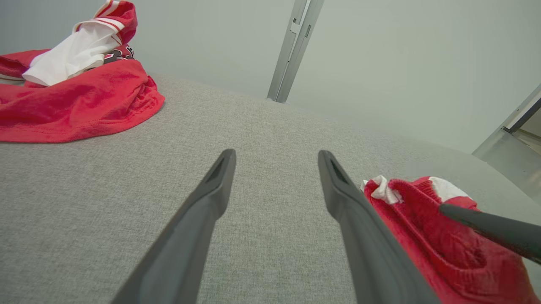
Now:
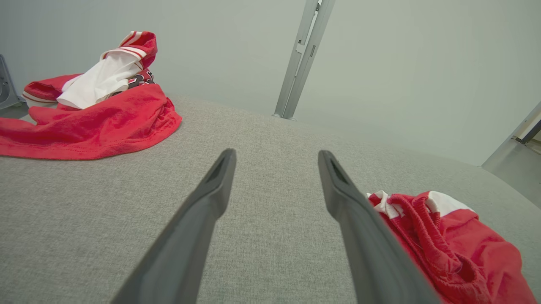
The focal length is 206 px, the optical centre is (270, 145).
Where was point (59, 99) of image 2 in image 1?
[25, 75]
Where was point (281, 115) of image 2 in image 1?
[274, 99]
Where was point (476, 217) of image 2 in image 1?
[474, 205]
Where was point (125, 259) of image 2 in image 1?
[95, 254]
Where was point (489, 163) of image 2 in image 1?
[479, 151]
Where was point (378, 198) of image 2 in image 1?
[376, 184]
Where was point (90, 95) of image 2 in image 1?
[60, 71]
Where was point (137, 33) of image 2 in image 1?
[113, 2]
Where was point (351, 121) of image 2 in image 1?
[345, 107]
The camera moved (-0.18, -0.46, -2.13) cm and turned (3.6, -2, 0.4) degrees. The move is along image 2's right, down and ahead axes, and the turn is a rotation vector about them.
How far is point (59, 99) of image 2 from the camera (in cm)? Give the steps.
Same point in image 1: (25, 75)
Lens distortion: too large to triangulate
Depth ≈ 26.5 cm
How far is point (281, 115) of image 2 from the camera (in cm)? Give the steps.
Same point in image 1: (274, 99)
Lens distortion: small
Corrected for the turn = (274, 99) rotated by (-3.6, 2, -0.4) degrees = (281, 112)
Disparity in y = 112 − 115 = -3 px, too small to triangulate
Depth ≈ 78.6 cm
